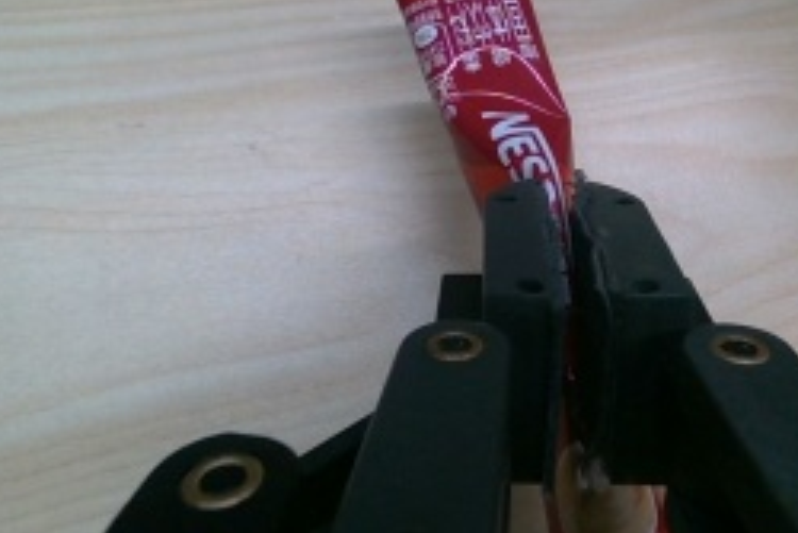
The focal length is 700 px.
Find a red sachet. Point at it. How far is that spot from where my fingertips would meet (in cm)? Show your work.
Where the fingertips would meet: pixel (560, 253), depth ≈ 11.4 cm
Red sachet: pixel (493, 97), depth ≈ 10.9 cm
Ahead = object depth - fingertip depth = 10.9 - 11.4 = -0.5 cm
Right of the fingertips ≈ -1.1 cm
Down from the fingertips ≈ -2.5 cm
Distance = √(ahead² + right² + down²) = √((-0.5)² + (-1.1)² + (-2.5)²) = 2.8 cm
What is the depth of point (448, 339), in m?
0.072
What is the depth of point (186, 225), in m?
0.131
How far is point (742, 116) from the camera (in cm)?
16.2
